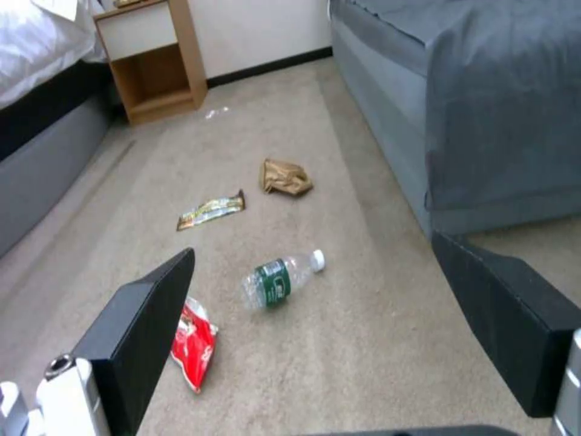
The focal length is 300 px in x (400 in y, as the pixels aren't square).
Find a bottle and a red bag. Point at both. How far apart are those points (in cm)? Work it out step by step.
Bottle: at (279, 281), depth ~ 56.6 cm
Red bag: at (192, 341), depth ~ 52.4 cm
Gap in the image plane ~ 16.8 cm
Depth gap = 56.6 - 52.4 = 4.2 cm
Straight-line distance = sqrt(gap in the image plane**2 + depth gap**2) = sqrt(16.8**2 + 4.2**2) = 17.3 cm
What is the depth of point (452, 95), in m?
0.450
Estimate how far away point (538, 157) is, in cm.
48.3
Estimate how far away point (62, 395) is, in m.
0.062
